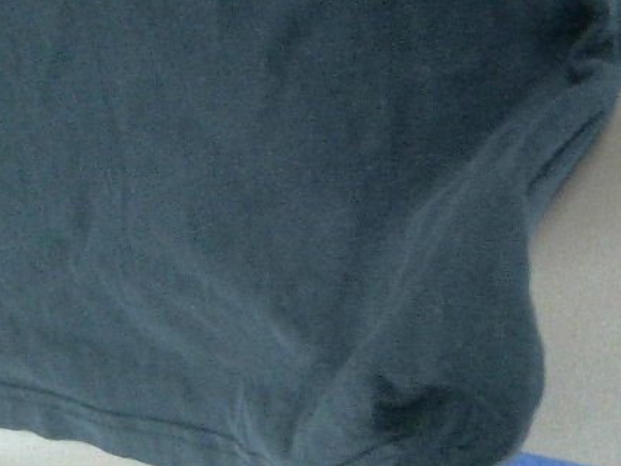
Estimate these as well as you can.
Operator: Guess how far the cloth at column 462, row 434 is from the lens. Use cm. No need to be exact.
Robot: 16 centimetres
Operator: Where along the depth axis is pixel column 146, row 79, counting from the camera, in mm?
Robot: 221 millimetres
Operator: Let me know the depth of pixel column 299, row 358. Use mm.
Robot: 225 millimetres
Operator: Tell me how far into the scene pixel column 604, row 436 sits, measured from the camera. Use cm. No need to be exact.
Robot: 19 centimetres
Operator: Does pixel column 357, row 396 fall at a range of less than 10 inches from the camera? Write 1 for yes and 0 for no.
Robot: 1
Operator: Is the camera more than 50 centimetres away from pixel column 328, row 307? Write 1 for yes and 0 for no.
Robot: 0
